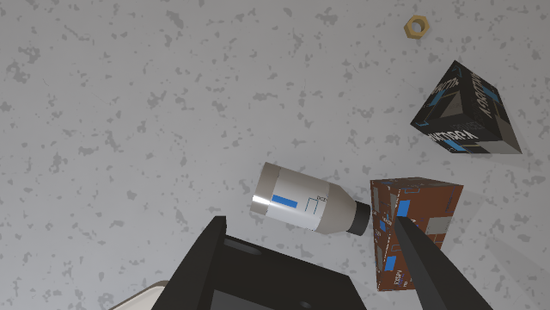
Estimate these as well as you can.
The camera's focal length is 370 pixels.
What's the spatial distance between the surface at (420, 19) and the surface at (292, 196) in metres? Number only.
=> 0.210
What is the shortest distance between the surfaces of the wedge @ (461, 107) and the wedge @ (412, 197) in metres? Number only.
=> 0.038
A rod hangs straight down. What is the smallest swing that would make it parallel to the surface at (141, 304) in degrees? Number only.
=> 90
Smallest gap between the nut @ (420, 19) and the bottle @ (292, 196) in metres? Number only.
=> 0.160
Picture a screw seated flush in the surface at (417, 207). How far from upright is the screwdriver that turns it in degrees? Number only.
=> 40
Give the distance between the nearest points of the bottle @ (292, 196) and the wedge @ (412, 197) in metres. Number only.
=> 0.007
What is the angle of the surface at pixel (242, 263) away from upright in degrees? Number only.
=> 0
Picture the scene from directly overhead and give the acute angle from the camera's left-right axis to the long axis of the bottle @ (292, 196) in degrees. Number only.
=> 18
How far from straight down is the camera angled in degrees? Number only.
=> 1
